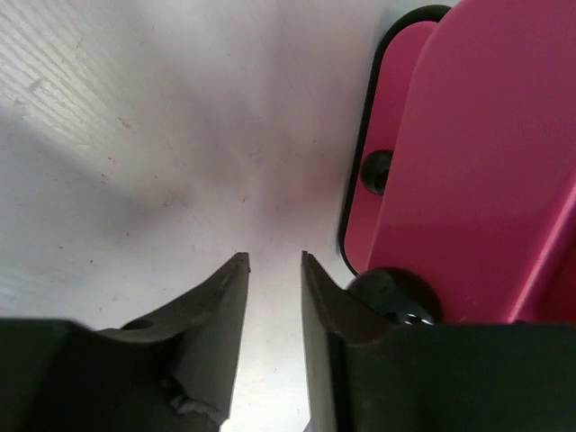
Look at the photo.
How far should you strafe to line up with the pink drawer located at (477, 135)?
5.3 cm to the right.
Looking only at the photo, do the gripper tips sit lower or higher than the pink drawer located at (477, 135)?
Lower.
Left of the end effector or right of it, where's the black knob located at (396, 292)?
Right.
